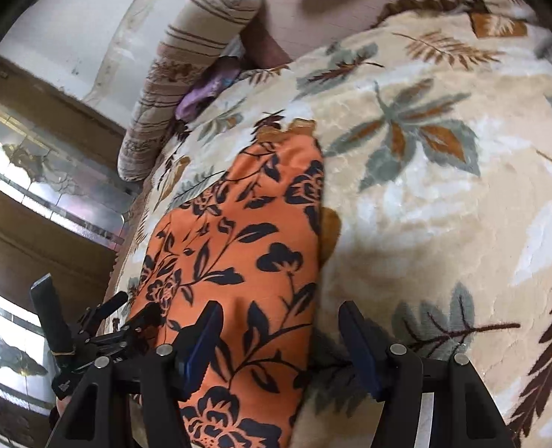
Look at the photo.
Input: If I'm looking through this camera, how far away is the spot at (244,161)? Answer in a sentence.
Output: The spot at (244,161) is at a depth of 21.5 centimeters.
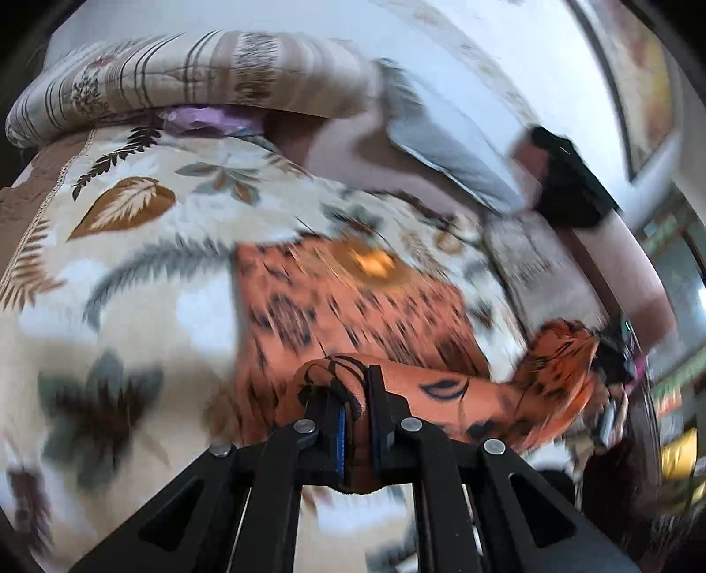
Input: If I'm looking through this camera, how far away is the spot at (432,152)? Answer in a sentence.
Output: The spot at (432,152) is at a depth of 55.5 centimeters.
